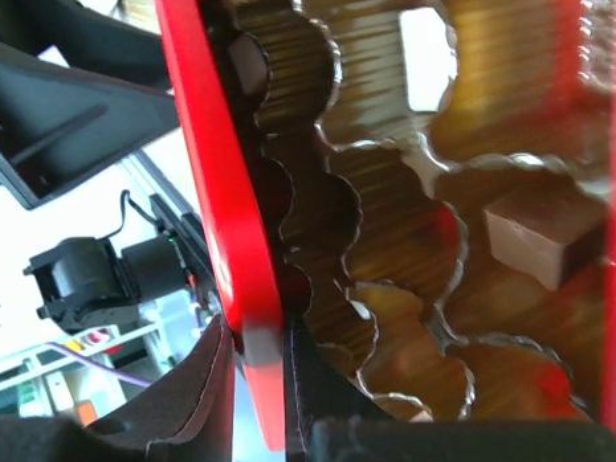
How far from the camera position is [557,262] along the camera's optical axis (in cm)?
10.6

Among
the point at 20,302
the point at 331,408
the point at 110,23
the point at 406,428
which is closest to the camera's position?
the point at 406,428

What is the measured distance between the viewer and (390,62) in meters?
0.15

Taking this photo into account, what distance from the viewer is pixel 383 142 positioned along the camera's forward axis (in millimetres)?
136

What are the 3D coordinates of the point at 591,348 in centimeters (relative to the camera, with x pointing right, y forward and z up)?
(5.8, 10.8, -2.4)

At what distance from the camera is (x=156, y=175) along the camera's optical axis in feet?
1.85

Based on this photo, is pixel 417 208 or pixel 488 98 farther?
pixel 417 208

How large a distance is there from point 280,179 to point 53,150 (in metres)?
0.11

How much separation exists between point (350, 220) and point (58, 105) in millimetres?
136

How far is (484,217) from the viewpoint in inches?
4.67

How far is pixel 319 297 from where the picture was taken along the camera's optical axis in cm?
20.3

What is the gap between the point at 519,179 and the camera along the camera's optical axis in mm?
114

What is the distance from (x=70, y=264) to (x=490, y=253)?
0.45 meters

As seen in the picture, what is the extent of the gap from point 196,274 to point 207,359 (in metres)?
0.43

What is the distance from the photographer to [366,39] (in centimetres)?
14.5

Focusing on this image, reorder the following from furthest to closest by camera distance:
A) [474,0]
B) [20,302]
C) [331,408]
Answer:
1. [20,302]
2. [474,0]
3. [331,408]

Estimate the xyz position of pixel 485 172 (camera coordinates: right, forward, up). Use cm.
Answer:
(3.6, 10.8, 1.2)

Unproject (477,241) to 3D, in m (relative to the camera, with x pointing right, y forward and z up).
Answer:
(0.039, 0.122, -0.003)

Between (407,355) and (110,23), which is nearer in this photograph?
(407,355)

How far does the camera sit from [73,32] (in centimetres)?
29.5

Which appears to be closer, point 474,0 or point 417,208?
point 474,0

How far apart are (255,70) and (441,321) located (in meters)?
0.11

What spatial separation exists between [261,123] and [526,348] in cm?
11.6
